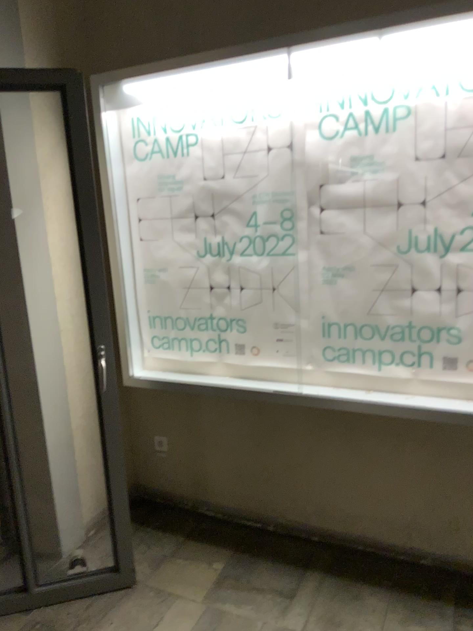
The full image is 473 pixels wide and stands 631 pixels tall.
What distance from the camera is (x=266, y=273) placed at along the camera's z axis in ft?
7.66

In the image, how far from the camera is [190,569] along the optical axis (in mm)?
2338

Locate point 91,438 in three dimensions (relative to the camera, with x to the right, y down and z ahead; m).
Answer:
(-0.74, 0.67, 2.64)

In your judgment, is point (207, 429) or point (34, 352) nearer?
point (34, 352)

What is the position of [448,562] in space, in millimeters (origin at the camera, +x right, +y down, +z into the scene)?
(923, 1098, 2238)

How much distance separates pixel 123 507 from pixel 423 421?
1.32m

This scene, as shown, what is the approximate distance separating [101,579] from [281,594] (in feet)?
2.51

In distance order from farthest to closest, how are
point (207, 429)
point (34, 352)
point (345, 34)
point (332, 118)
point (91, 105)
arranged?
point (207, 429), point (91, 105), point (34, 352), point (332, 118), point (345, 34)

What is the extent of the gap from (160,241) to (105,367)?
2.46ft

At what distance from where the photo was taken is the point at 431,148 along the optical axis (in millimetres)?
1950

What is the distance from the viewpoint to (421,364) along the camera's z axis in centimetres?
212

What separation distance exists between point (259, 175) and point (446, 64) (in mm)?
828

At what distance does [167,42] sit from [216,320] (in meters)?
1.31

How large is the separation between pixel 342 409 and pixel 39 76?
5.91 ft

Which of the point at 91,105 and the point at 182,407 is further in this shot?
the point at 182,407

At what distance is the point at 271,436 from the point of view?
2520 millimetres

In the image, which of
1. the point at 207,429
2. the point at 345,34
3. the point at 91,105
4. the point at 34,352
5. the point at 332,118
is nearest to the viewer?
the point at 345,34

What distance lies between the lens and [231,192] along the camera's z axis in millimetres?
2330

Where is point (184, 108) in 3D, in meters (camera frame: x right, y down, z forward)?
(-0.23, -0.89, 2.30)

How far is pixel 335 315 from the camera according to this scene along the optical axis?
7.33 ft

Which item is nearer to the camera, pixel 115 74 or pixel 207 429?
pixel 115 74

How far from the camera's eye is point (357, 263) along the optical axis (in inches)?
84.8

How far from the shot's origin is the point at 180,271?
2.52 meters
